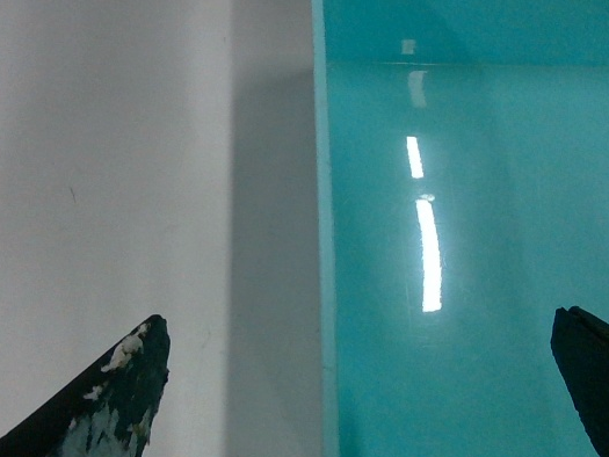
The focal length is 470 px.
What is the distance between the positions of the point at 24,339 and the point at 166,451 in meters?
0.076

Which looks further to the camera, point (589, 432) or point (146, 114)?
point (146, 114)

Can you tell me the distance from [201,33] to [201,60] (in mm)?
18

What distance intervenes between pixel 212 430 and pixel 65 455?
0.439ft

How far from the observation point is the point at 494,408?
199mm

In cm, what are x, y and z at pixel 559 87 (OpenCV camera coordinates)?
(14.1, -7.8, 25.0)

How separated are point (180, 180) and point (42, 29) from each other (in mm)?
113

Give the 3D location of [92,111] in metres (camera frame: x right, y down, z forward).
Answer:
(-0.105, -0.058, 0.233)

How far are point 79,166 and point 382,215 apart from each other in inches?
5.71

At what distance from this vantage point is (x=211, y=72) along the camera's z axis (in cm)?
24.4

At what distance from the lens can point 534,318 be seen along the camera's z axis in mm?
211

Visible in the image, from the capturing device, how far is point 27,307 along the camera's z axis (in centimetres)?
20.3

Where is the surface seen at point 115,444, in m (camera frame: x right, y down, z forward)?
(-0.031, 0.036, 0.079)

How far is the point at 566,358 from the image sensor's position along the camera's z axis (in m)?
0.093

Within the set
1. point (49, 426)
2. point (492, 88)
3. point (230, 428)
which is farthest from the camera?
point (492, 88)

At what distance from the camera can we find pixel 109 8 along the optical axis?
0.251 meters

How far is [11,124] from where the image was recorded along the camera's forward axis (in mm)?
228

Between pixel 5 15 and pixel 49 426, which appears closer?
pixel 49 426

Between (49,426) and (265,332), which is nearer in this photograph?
(49,426)

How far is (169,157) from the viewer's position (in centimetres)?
22.8

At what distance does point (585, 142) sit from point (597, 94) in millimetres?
34

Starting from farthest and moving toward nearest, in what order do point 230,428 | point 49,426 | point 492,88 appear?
point 492,88 > point 230,428 > point 49,426

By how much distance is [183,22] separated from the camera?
252 mm
